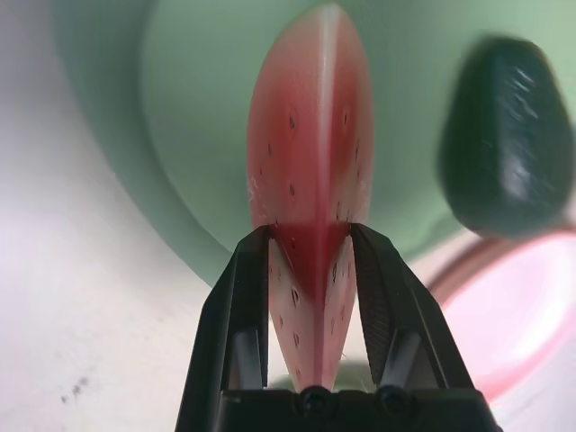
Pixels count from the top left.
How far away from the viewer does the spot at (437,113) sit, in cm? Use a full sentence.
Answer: The camera sees the spot at (437,113) at a depth of 18 cm.
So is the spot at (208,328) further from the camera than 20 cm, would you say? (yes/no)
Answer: no
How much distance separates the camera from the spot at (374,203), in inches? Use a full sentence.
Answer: The spot at (374,203) lies at roughly 8 in from the camera.
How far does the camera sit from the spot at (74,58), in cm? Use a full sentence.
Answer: The spot at (74,58) appears at a camera distance of 13 cm.
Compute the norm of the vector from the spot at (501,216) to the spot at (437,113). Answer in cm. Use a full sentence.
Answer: The straight-line distance between the spot at (501,216) and the spot at (437,113) is 6 cm.
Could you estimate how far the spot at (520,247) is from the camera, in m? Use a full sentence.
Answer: The spot at (520,247) sits 0.25 m from the camera.
